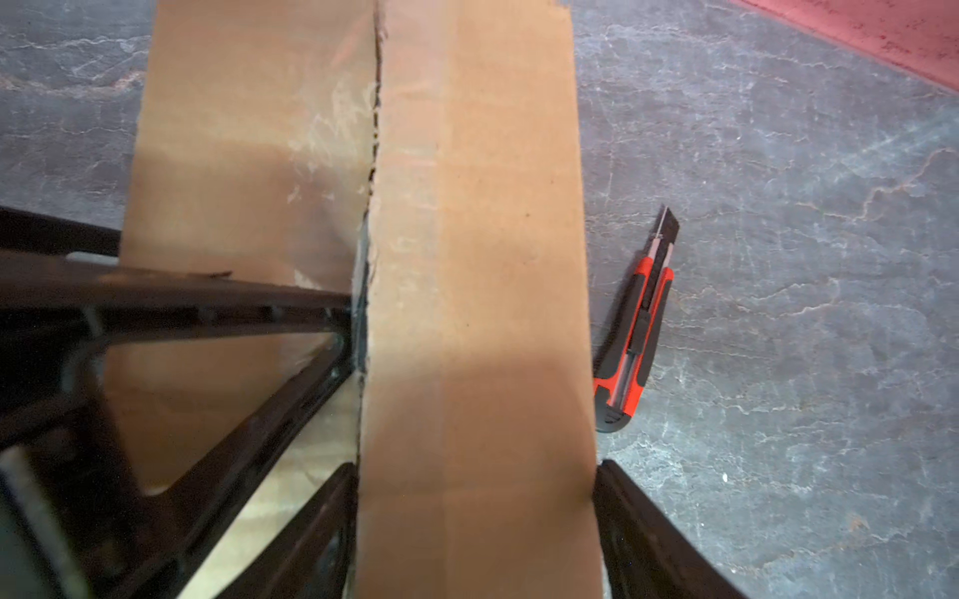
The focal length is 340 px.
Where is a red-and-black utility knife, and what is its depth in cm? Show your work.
Position in the image: (627, 354)
Endpoints: (601, 431), (673, 216)
Span in pixels = √((673 - 601)² + (431 - 216)²) = 227 px
Actual span ≈ 18.5 cm
Depth = focal length · actual span / span in pixels = 340 · 18.5 / 227 = 27.7 cm
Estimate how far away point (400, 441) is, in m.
0.089
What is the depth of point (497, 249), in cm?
9.9
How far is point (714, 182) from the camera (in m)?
0.316
